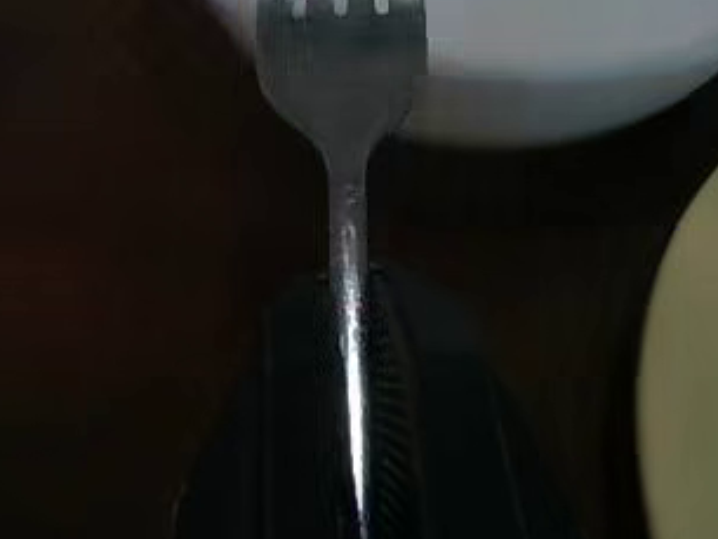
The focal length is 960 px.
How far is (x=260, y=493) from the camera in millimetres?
72

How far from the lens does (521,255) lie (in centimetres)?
18.1

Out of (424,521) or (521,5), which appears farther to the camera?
(521,5)

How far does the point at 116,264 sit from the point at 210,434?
0.11m

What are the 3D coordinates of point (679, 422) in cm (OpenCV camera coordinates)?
(4.7, 2.2, 15.1)

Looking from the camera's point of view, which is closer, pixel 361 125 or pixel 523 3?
pixel 361 125

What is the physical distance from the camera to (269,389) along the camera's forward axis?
0.264ft

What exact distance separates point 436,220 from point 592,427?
0.05 meters

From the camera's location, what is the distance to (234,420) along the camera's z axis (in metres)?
0.08

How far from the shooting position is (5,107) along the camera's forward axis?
204 mm

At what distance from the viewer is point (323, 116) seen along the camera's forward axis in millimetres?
120

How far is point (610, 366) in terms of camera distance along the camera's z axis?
0.17m

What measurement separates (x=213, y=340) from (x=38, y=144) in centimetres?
6.2

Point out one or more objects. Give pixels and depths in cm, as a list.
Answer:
- fork (344,22): 12.5 cm

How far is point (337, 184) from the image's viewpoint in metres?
0.12

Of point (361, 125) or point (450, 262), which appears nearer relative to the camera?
point (361, 125)

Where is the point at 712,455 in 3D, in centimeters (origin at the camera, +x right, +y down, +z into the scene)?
(5.1, 2.6, 15.0)

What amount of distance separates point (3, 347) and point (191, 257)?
3.8 cm
